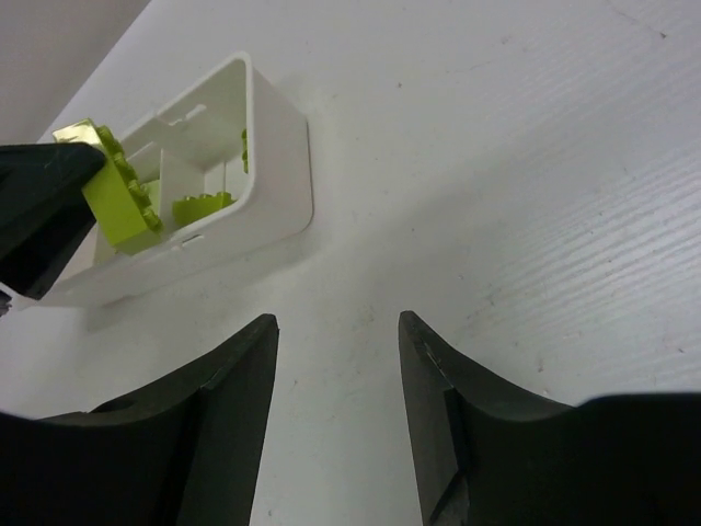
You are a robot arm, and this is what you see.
fingertip plane to the yellow-green lego near (115,196): 3.1 in.
the yellow-green lego near (115,196) left or right of hand: Left.
